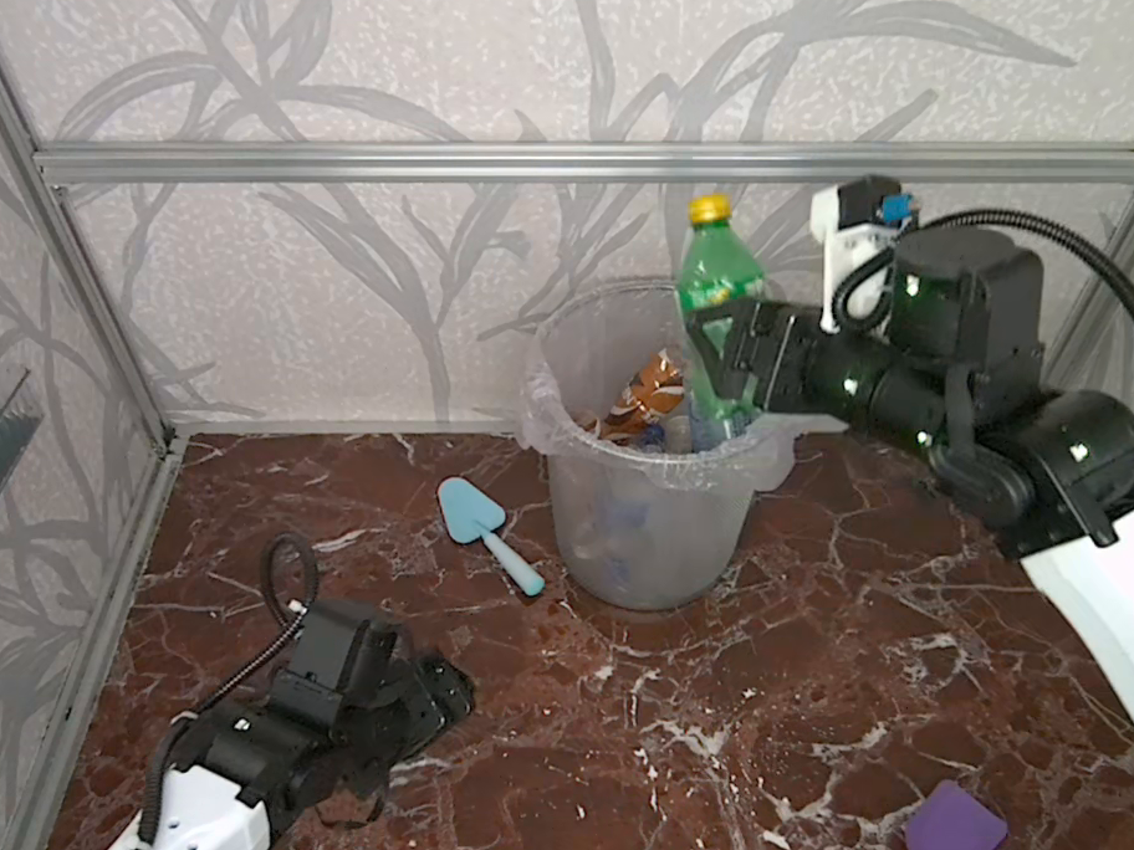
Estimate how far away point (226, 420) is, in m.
1.279
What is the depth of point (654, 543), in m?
0.957
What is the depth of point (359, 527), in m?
1.137
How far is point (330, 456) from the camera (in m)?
1.221
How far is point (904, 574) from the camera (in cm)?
109.2
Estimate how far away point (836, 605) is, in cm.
106.5
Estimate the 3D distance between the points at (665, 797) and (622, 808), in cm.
4.6
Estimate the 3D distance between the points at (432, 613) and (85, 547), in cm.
43.8
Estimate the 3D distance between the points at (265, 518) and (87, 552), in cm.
21.4
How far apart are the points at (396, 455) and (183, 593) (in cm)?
31.7
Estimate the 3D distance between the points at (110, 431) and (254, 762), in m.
0.789
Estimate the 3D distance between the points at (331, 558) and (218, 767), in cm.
58.4
